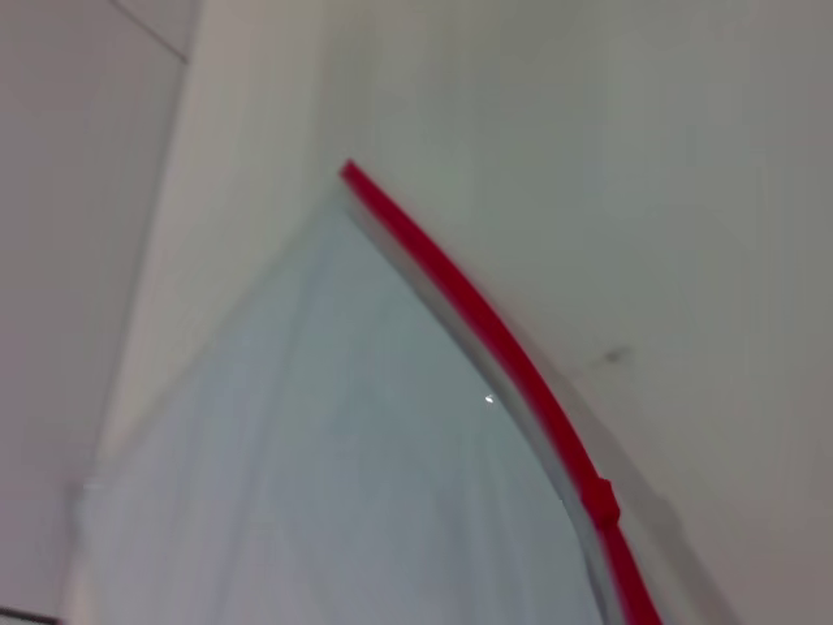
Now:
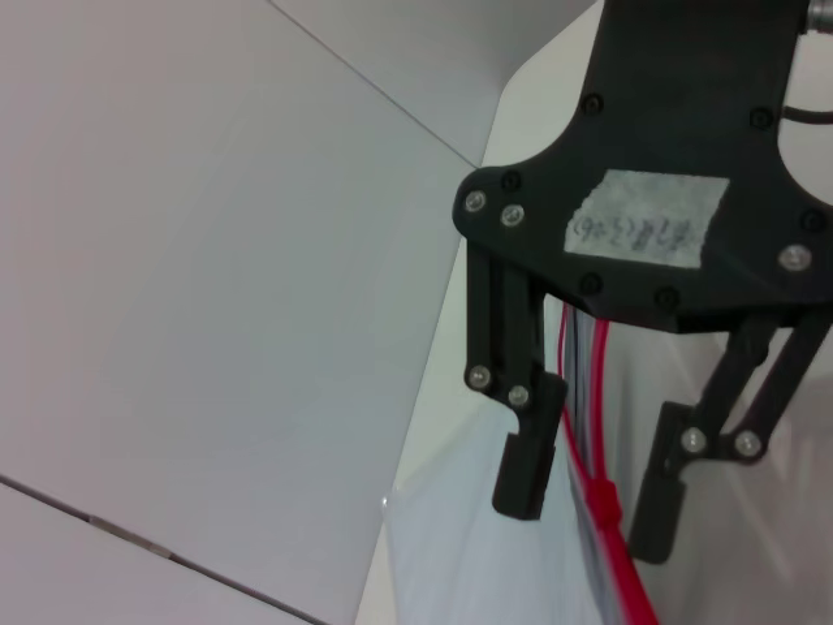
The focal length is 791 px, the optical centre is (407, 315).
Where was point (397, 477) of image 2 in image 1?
[111, 430]
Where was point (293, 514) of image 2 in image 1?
out of view
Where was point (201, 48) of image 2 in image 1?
out of view
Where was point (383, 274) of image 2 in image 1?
[82, 186]
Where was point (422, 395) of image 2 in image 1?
[139, 331]
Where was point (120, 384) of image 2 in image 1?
out of view
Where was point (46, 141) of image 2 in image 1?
out of view
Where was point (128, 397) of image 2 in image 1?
out of view
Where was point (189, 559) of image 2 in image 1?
out of view
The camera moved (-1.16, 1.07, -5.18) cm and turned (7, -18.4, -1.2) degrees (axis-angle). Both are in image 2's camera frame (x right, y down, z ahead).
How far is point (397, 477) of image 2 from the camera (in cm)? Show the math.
Match in image 1: (111, 430)
Lens distortion: small
Without the rotation = (111, 430) rotated by (-7, 18.4, 1.2) degrees = (371, 517)
Parallax in y = 517 - 477 = 40 px
Pixels from centre = 517 - 315 = 202 px
Depth = (focal length * move down - pixels from centre * move ahead) / parallax = (791 * 1.07 - 202 * (-5.18)) / 40 = (846.37 - (-1046.36)) / 40 = 1892.73 / 40 = 47.3 cm
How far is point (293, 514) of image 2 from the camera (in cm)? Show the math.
Match in image 1: out of view, so can't triangulate
Depth ≈ 43.4 cm
